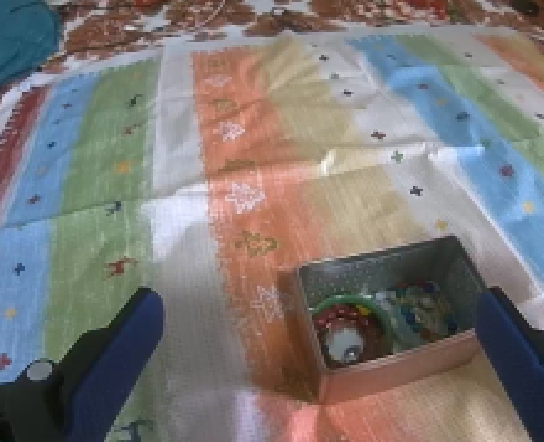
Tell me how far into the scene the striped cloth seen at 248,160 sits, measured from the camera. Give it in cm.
47.0
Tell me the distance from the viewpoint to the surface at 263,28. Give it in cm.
75.5
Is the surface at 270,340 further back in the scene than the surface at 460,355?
Yes
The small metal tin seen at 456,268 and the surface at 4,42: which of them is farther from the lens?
surface at 4,42
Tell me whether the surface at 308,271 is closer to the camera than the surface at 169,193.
Yes
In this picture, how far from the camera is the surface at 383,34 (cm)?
72.7
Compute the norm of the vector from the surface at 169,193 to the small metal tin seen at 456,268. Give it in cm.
30.8
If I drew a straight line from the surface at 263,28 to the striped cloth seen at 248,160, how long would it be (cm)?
44.0
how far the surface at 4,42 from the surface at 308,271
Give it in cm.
85.4
